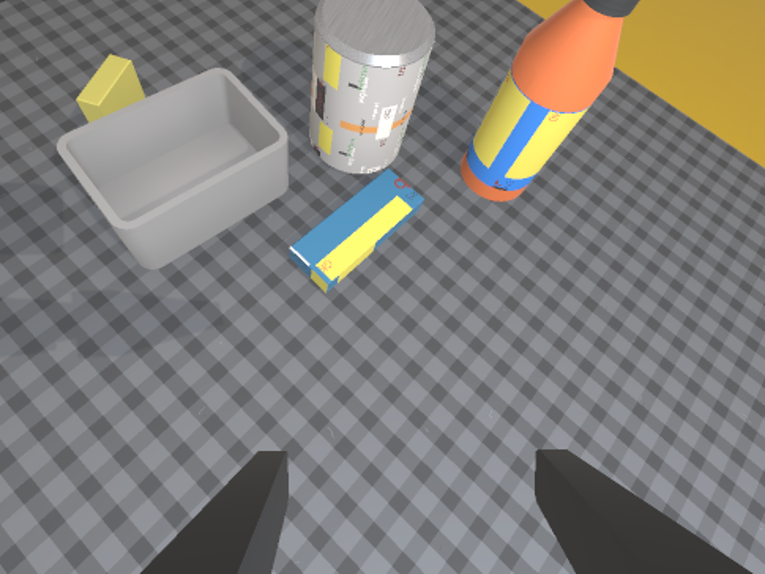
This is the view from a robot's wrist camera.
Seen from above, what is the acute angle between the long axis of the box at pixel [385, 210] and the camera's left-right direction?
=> 48 degrees.
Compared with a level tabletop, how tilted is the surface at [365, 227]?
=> 0 degrees.
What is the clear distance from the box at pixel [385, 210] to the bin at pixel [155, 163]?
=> 4.2 centimetres.
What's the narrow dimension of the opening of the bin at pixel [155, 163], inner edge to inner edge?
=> 7.1 centimetres.
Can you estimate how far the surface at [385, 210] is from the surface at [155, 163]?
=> 17.1 centimetres.
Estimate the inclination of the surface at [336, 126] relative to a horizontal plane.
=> 90 degrees.
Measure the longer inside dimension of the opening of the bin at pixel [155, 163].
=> 11.0 centimetres.
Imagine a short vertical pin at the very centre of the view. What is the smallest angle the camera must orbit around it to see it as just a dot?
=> 25 degrees.
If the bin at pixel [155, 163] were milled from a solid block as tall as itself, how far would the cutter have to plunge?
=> 4.9 centimetres.
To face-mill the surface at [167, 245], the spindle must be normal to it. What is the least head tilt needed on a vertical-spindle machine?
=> 90 degrees.
